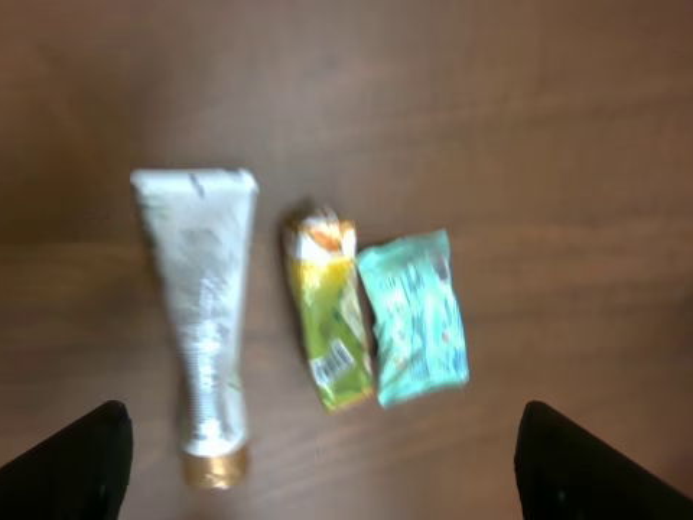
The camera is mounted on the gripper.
What's the distance from my viewpoint to point (x=100, y=192)?
(a) 29.8cm
(b) 13.8cm
=> a
the depth at point (x=378, y=400)?
(a) 8.3cm
(b) 39.7cm
(c) 3.8cm
(d) 18.1cm
=> b
Judge whether point (x=455, y=256) lies more than 20cm away from the camera.
(a) Yes
(b) No
=> a
